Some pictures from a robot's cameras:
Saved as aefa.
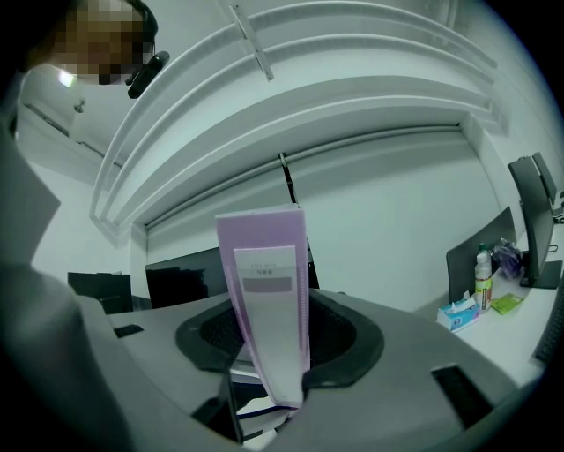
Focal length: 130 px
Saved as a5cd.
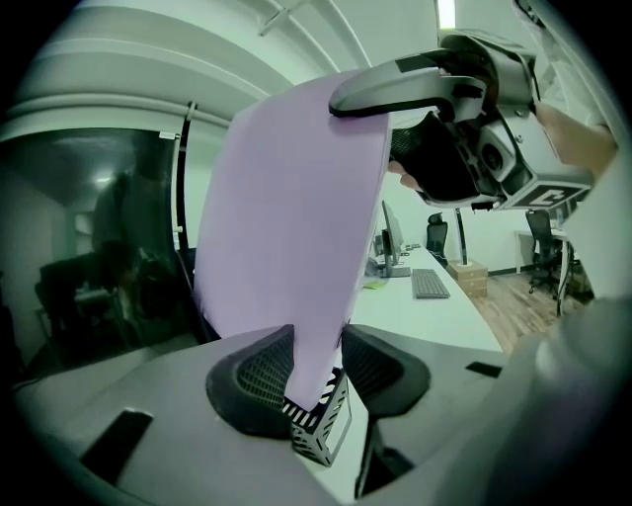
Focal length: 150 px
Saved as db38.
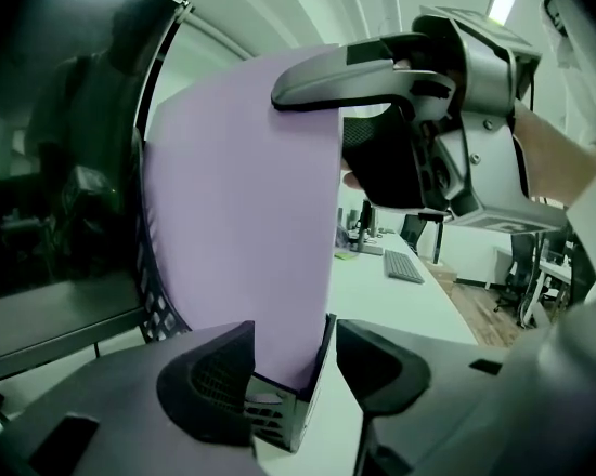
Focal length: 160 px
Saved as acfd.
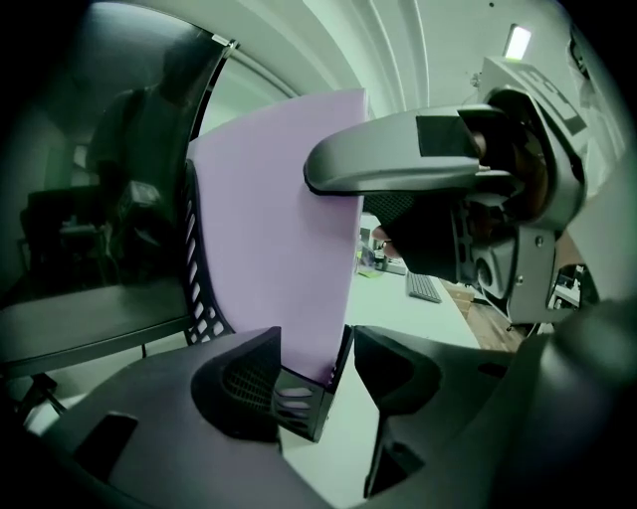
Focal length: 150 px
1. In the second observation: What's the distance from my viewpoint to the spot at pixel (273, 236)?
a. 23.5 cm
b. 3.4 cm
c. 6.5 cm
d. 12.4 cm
d
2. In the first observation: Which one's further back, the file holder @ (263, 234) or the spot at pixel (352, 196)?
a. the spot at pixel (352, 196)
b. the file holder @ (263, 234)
a
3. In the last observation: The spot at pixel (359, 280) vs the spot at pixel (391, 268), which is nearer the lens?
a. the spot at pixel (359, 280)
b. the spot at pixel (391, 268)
a
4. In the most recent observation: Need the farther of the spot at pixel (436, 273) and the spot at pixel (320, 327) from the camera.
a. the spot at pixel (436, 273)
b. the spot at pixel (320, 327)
a
